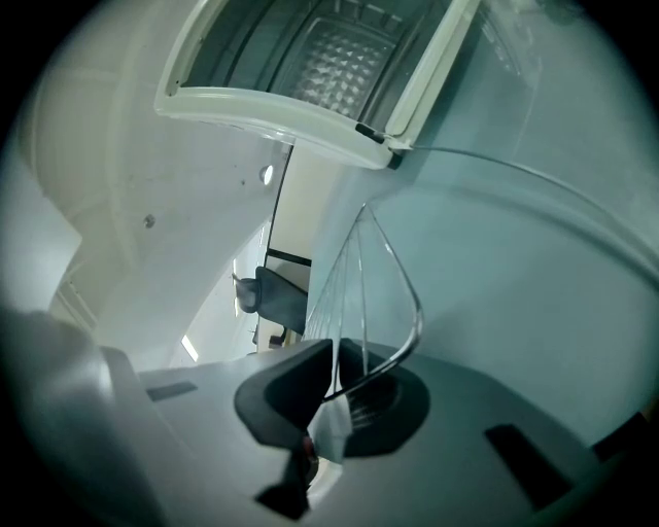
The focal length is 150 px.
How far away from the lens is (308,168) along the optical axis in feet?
2.024

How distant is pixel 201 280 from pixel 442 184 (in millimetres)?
3189

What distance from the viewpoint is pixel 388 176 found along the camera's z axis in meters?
0.167

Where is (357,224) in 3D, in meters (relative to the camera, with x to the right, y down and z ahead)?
(0.032, -0.055, 0.225)

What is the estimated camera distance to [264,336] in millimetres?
1269

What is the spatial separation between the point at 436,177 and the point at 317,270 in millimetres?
389

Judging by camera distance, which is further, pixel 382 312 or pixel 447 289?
pixel 382 312

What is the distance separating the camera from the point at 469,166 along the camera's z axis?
0.214 feet

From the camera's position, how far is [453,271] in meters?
0.068

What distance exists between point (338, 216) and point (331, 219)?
9.0cm

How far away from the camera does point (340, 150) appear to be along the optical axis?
0.384 ft

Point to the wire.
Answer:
(417, 317)

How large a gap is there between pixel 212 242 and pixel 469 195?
3.667 metres

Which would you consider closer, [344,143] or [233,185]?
[344,143]

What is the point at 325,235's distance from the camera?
48.4 cm

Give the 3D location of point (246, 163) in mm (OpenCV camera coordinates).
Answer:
(-2465, -2720, 3475)

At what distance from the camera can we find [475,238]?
0.059m

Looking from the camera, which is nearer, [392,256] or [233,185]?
[392,256]
